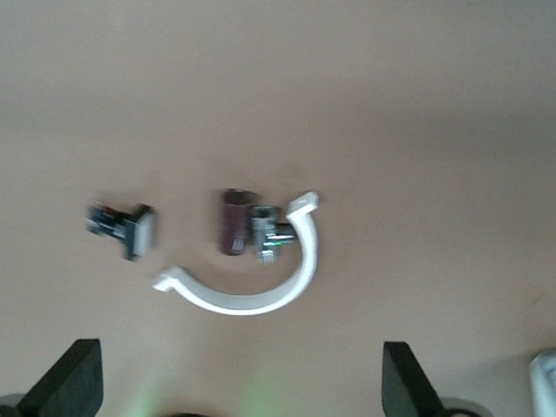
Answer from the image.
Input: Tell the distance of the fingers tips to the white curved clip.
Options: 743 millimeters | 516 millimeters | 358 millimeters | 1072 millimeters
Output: 358 millimeters
